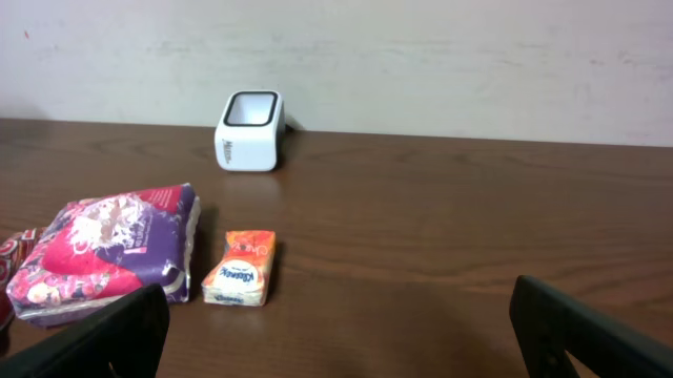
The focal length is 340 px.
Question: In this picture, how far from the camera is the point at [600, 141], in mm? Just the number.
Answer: 553

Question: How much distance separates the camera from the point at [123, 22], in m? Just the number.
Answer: 0.561

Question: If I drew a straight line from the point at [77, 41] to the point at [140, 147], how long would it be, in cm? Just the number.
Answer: 22.3

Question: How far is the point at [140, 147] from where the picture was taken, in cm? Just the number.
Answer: 57.6

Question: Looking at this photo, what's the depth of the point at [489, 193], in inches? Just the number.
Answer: 17.2

